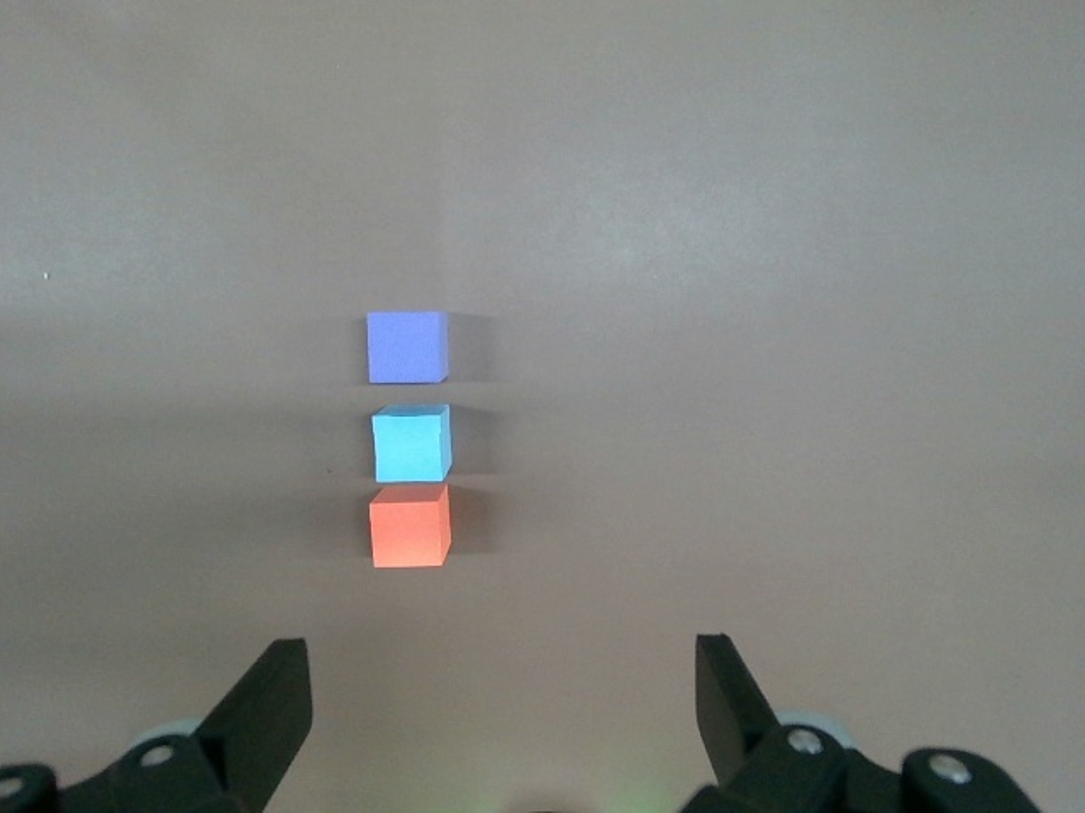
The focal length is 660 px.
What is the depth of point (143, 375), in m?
0.621
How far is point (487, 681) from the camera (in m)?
0.674
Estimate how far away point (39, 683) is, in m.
0.672
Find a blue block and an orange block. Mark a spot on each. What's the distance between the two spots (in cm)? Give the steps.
Blue block: pixel (412, 436), depth: about 57.2 cm
Orange block: pixel (409, 515), depth: about 58.4 cm
Gap in the image plane: about 7.2 cm
Depth gap = 58.4 - 57.2 = 1.2 cm
Total distance = sqrt(gap in the image plane^2 + depth gap^2) = sqrt(7.2^2 + 1.2^2) = 7.3 cm
